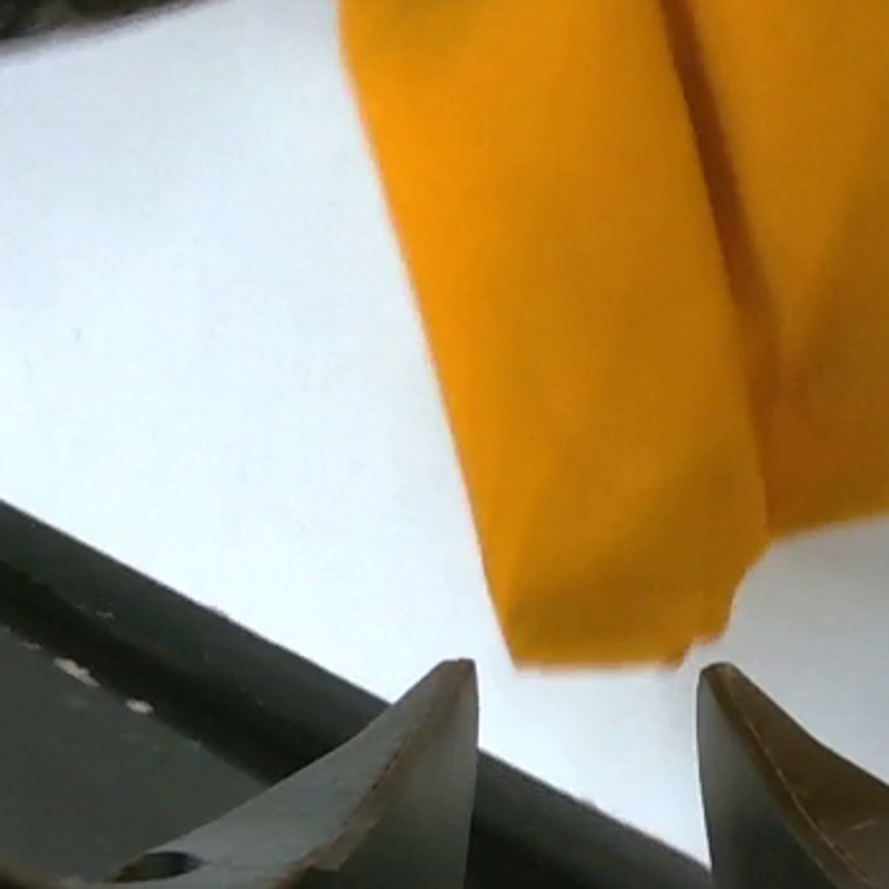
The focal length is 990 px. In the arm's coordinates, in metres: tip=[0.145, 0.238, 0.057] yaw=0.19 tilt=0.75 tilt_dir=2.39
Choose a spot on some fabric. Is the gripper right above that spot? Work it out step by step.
Fabric: at (788, 246)
Where the gripper would land: (619, 659)
Gap right in the picture ≈ 0.017 m
Gap up in the picture ≈ 0.063 m
Picture right, in the arm's axes = (cos(yaw), sin(yaw)) = (cos(0.19), sin(0.19)) = (0.982, 0.189)
Picture up, in the arm's axes = (-sin(yaw), cos(yaw)) = (-0.189, 0.982)
Move = gap right * picture right + gap up * picture up = 0.017 * (0.982, 0.189) + 0.063 * (-0.189, 0.982) = (0.005, 0.065) m
Target = tip + move = (0.145, 0.238) + (0.005, 0.065) = (0.150, 0.303) m
Length of the move = sqrt(0.005^2 + 0.065^2) = 0.065 m
Lined up (within 0.02 m)? 0.065 >= 0.02, so no
